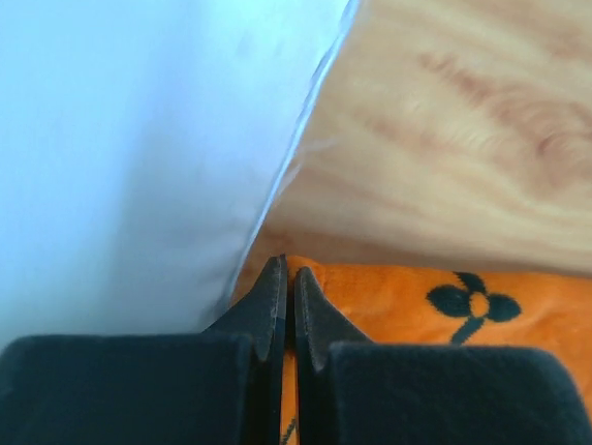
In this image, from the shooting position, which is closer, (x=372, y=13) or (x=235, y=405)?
(x=235, y=405)

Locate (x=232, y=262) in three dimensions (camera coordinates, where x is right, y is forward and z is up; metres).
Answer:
(-0.031, 0.198, -0.020)

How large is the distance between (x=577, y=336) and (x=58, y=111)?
0.29 meters

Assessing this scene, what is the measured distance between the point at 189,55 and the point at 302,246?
0.339 ft

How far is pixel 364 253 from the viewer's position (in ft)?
0.69

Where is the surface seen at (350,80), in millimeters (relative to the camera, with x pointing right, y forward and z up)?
(27, 196, 69)

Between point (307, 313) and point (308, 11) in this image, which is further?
point (308, 11)

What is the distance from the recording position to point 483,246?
226mm

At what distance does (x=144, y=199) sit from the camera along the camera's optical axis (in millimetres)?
188

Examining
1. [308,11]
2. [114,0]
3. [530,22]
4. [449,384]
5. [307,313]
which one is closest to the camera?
[449,384]

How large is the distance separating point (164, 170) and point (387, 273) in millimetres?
120

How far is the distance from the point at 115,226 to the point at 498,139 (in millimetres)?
203

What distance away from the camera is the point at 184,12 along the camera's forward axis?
175 mm

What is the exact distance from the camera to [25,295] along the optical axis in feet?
0.58

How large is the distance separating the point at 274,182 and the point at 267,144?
1.9cm

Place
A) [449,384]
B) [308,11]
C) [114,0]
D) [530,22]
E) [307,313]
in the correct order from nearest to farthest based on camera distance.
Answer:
1. [449,384]
2. [307,313]
3. [114,0]
4. [308,11]
5. [530,22]

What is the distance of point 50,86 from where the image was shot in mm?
170

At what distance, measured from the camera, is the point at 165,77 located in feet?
0.59

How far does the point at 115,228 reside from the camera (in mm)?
186

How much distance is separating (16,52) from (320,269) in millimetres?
160

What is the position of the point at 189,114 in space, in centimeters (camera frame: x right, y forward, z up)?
(-4.9, 18.6, 5.0)

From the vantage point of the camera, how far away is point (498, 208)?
0.23 metres

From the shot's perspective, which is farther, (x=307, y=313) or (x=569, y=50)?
(x=569, y=50)
